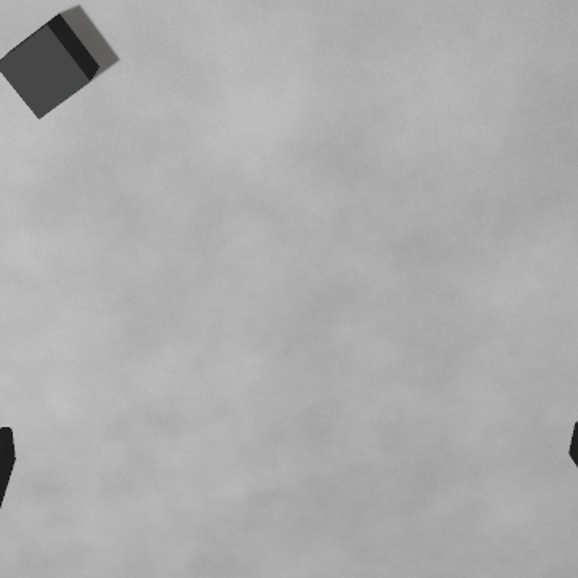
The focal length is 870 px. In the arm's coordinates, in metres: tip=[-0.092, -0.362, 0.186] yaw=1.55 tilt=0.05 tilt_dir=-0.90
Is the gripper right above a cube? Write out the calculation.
Cube: at (48, 66)
Going straight down, the gripper lands at: (250, 32)
Offset right in the image ≈ -0.068 m
Offset up in the image ≈ -0.006 m
Image right, in the arm's axes = (cos(yaw), sin(yaw)) = (cos(1.55), sin(1.55)) = (0.021, 1.000)
Image up, in the arm's axes = (-sin(yaw), cos(yaw)) = (-1.000, 0.021)
Move = offset right × image right + offset up × image up = -0.068 × (0.021, 1.000) + (-0.006) × (-1.000, 0.021) = (0.005, -0.068) m
New position = tip + move = (-0.092, -0.362) + (0.005, -0.068) = (-0.087, -0.430) m
Distance to move = √(0.005² + (-0.068)²) = 0.068 m
Lined up (within 0.02 m)? 0.068 ≥ 0.02, so no
